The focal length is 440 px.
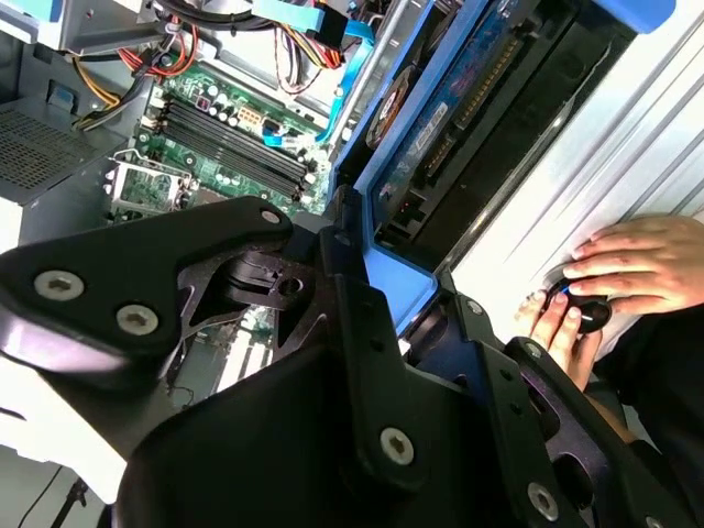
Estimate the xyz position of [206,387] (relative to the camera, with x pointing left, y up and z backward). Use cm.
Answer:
(13.8, -12.1, -41.5)

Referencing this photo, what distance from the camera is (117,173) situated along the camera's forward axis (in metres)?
0.39

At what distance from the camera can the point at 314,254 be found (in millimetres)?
113

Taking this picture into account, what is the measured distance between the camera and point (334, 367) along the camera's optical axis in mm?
79

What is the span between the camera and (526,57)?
117 millimetres

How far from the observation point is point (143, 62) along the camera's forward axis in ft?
1.07

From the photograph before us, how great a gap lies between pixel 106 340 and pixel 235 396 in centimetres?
2.0

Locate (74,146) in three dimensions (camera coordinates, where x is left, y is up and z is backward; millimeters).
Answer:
(228, 95, -356)

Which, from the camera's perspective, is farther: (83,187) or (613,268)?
(613,268)

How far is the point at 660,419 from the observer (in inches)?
26.68

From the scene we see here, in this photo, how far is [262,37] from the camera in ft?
1.19

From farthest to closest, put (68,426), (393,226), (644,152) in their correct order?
(644,152), (393,226), (68,426)

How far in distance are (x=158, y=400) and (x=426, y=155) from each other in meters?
0.10

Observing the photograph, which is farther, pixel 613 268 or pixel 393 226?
pixel 613 268

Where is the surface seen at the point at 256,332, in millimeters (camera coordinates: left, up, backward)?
(110, -84, -514)

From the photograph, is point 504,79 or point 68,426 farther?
point 504,79

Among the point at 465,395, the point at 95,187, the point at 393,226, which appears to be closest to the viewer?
the point at 465,395

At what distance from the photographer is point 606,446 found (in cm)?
9.1

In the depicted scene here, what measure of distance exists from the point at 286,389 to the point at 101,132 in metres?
0.41

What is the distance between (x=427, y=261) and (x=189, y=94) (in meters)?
0.32

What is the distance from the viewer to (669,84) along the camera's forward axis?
37.9 centimetres

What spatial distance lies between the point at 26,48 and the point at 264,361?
363mm

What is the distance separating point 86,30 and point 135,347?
257 mm
